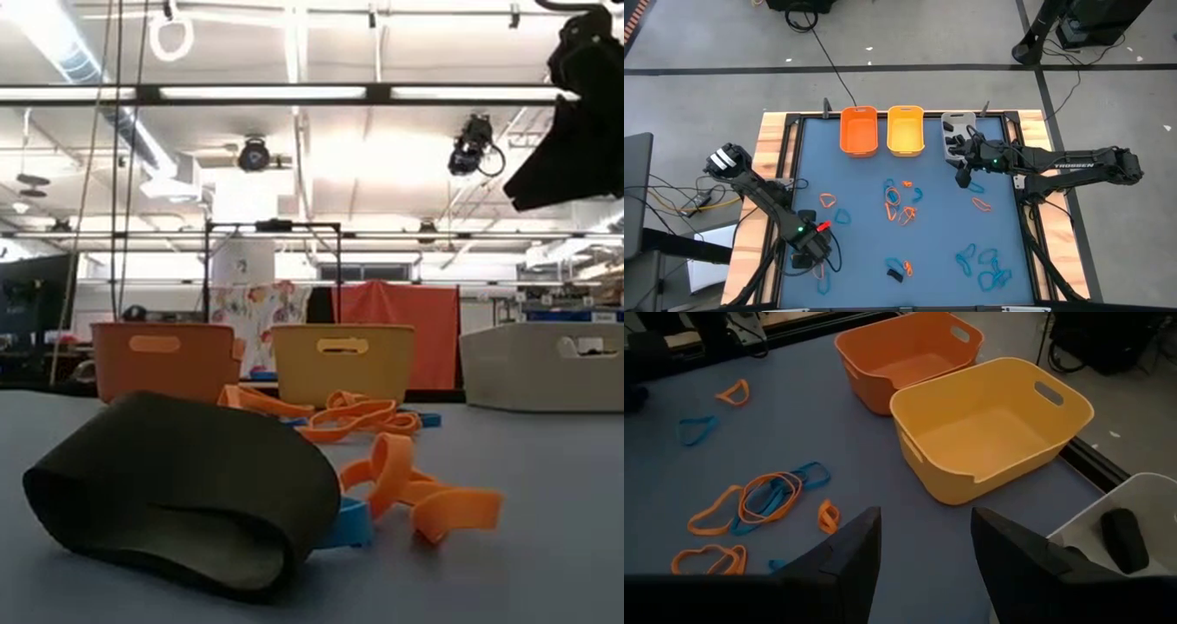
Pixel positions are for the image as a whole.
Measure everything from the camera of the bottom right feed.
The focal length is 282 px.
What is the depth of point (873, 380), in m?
0.36
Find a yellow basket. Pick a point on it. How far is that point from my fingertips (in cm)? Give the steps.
Where the fingertips would meet: pixel (930, 517), depth ≈ 10.9 cm
Yellow basket: pixel (992, 424), depth ≈ 40.2 cm
Forward = object depth − fingertip depth = 40.2 − 10.9 = 29.3 cm
Right of the fingertips ≈ 11.7 cm
Down from the fingertips ≈ -8.2 cm
Distance = √(forward² + right² + down²) = √(29.3² + 11.7² + (-8.2)²) = 32.6 cm
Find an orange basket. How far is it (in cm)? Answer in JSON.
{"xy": [909, 355], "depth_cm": 51.4}
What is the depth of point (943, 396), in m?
0.37
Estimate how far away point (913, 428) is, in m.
0.37
